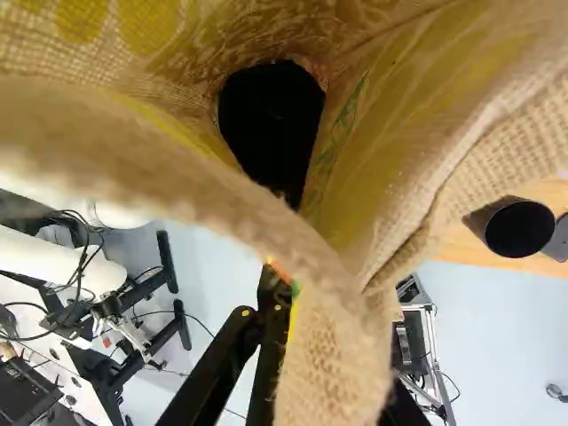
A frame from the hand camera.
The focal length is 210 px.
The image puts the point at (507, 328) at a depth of 109 cm.
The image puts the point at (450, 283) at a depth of 111 cm.
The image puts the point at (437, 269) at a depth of 111 cm.
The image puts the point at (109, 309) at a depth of 60 cm.
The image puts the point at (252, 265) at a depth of 145 cm.
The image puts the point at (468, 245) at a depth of 46 cm.
